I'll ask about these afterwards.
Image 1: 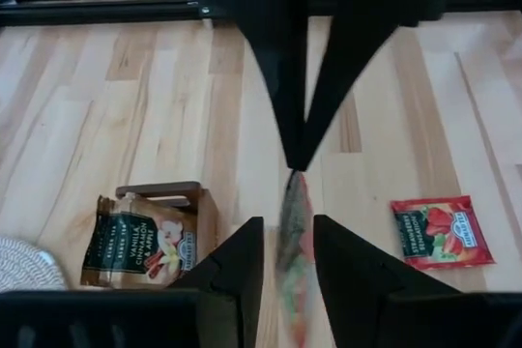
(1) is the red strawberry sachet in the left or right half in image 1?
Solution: right
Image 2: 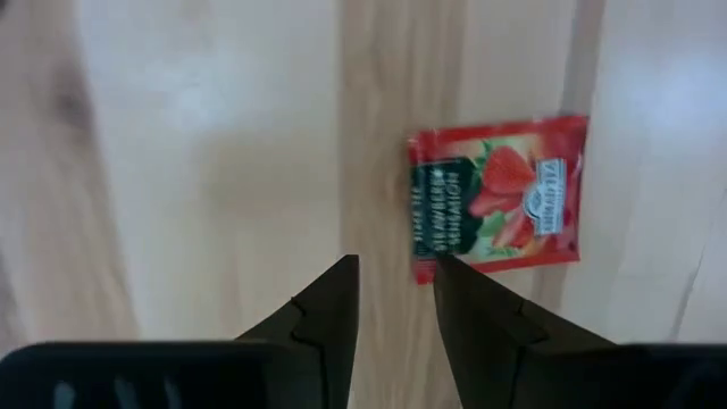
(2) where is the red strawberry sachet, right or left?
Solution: right
